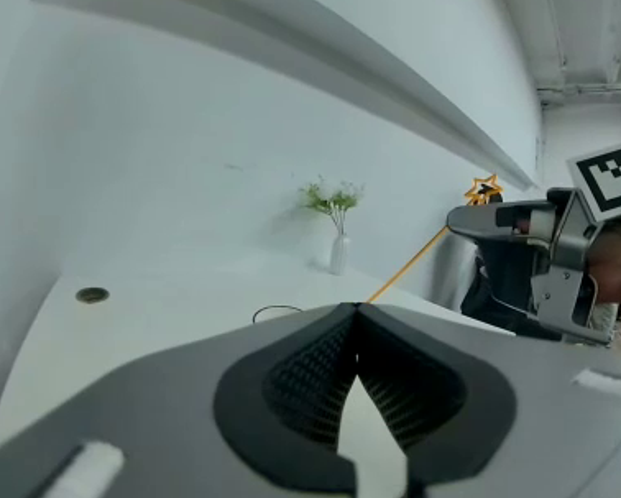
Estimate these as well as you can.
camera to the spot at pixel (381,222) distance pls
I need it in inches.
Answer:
39.8 in
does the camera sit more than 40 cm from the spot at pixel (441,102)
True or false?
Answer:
true
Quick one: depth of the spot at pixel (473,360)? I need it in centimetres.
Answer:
6.6 cm
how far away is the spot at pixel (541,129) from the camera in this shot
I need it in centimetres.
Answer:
294.2 cm
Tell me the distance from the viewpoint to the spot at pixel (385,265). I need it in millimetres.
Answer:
1097 mm
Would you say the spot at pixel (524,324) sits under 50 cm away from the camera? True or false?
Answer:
false
